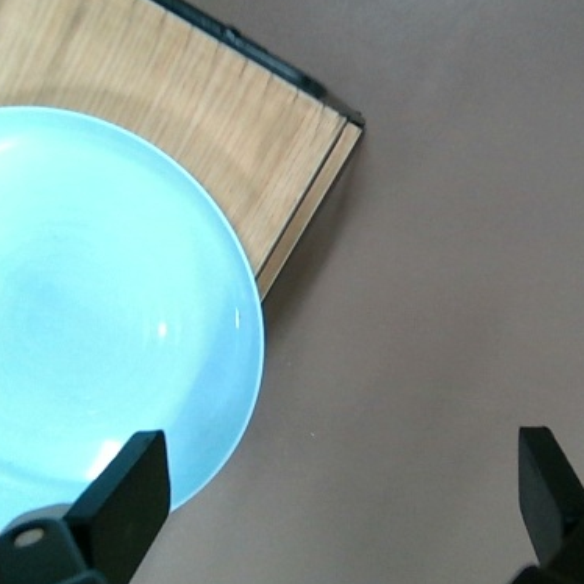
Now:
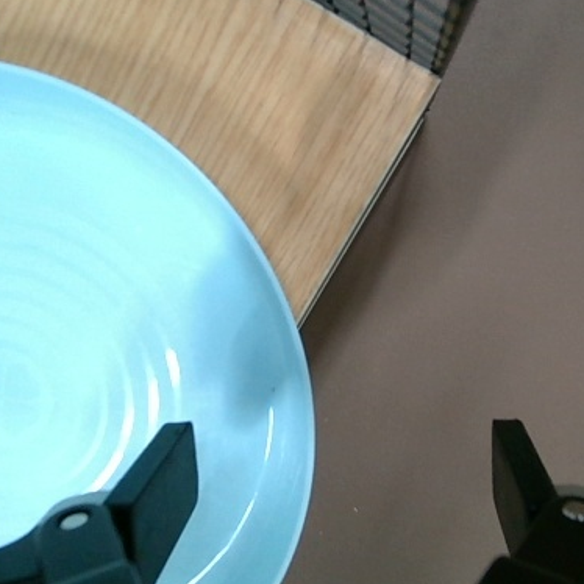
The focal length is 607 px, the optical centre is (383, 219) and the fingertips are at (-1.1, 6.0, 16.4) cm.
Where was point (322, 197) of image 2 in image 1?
[270, 193]
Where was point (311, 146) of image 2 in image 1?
[263, 160]
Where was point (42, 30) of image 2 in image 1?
[90, 85]
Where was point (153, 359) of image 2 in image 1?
[162, 300]
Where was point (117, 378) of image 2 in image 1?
[139, 310]
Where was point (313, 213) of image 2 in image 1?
[265, 203]
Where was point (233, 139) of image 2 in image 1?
[213, 156]
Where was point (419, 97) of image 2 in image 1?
[331, 129]
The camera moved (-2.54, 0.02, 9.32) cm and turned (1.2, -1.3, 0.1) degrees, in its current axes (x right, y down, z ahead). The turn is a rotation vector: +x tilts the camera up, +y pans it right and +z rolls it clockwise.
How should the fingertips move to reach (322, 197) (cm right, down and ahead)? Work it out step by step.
Same point in image 1: (270, 193)
Lens distortion: small
With the camera's turn undone = (270, 193) rotated by (-1.2, 1.3, -0.1) degrees = (284, 206)
Parallax in x = 284 - 322 = -38 px
Pixels from centre = 284 - 383 = -99 px
Depth = (focal length · move right - pixels from centre · move ahead) / parallax = (607 · (-2.54) - (-99) · 9.32) / (-38) = (-1541.78 - (-922.68)) / (-38) = -619.1 / (-38) = 16.3 cm
Right of the camera = (x - centre x) · depth / focal length = (322 - 383) · 16.3 / 607 = -1.6 cm
Down from the camera = (y - centre y) · depth / focal length = (197 - 219) · 16.3 / 607 = -0.6 cm
From the fingertips = (right, down, depth) - fingertips = (-1.6, -0.6, 16.3) - (-1.1, 6.0, 16.4) = (-0.5, -6.6, -0.1) cm
Would closing now pinch that exact spot? no
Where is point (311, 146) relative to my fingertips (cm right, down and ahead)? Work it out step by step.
Same point in image 1: (263, 160)
Lens distortion: small
With the camera's turn undone = (263, 160) rotated by (-1.2, 1.3, -0.1) degrees = (277, 173)
Parallax in x = 277 - 311 = -34 px
Pixels from centre = 277 - 383 = -106 px
Depth = (focal length · move right - pixels from centre · move ahead) / parallax = (607 · (-2.54) - (-106) · 9.32) / (-34) = (-1541.78 - (-987.92)) / (-34) = -553.86 / (-34) = 16.3 cm
Right of the camera = (x - centre x) · depth / focal length = (311 - 383) · 16.3 / 607 = -1.9 cm
Down from the camera = (y - centre y) · depth / focal length = (146 - 219) · 16.3 / 607 = -2.0 cm
From the fingertips = (right, down, depth) - fingertips = (-1.9, -2.0, 16.3) - (-1.1, 6.0, 16.4) = (-0.8, -8.0, -0.1) cm
Would closing now pinch that exact spot? no
